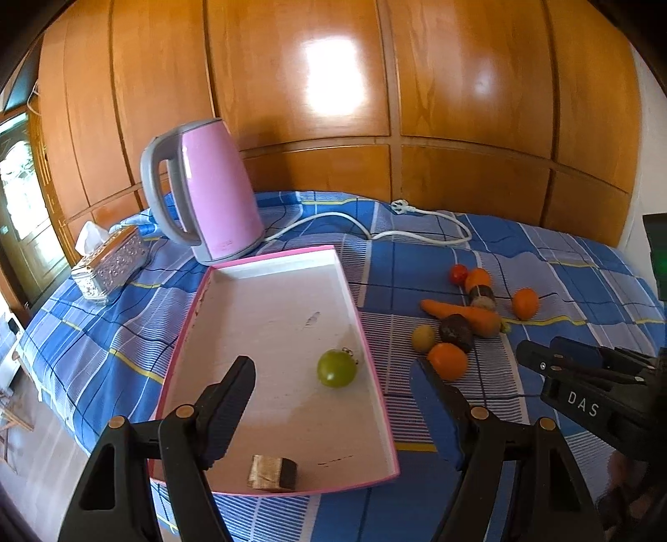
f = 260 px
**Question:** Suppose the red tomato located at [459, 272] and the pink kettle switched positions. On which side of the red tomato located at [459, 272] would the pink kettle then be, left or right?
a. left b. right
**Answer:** b.

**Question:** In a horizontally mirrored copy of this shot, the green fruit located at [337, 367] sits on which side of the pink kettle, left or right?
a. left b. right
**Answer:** a.

